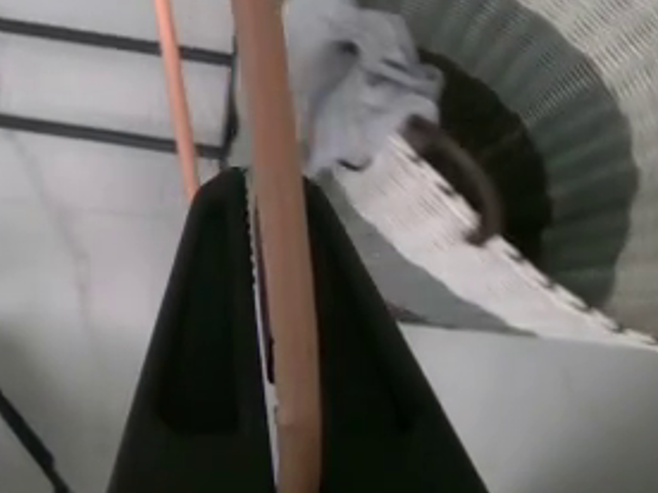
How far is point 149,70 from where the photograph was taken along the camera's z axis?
1.066 metres

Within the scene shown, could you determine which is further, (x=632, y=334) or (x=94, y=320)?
(x=94, y=320)

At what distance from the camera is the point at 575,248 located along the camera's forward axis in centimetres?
93.1

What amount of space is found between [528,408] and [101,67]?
75.7cm

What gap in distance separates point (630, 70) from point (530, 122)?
167 mm

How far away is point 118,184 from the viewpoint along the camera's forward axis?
102.6 cm

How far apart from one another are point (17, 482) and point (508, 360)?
2.257 feet

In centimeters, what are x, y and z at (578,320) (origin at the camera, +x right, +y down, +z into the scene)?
(20.2, 6.0, 69.1)

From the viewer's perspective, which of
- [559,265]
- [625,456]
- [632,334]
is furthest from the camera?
[625,456]

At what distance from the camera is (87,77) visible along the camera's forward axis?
3.416ft

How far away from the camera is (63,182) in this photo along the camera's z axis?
1.006m

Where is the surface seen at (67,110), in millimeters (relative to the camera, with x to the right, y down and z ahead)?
(-368, -192, 1026)

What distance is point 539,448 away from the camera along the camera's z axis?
3.632 ft

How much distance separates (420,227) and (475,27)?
0.356 m

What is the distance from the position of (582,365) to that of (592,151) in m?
0.354

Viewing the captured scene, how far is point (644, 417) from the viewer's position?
3.794ft

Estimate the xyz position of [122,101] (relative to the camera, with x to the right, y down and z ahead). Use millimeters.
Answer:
(-294, -207, 1050)

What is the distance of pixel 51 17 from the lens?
3.428 feet

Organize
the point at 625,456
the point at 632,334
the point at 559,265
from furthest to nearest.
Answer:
the point at 625,456 > the point at 559,265 > the point at 632,334

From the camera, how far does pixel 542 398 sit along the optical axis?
3.685ft

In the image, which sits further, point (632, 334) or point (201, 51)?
point (201, 51)

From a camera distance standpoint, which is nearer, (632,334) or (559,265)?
(632,334)

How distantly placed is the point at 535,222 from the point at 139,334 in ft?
1.711
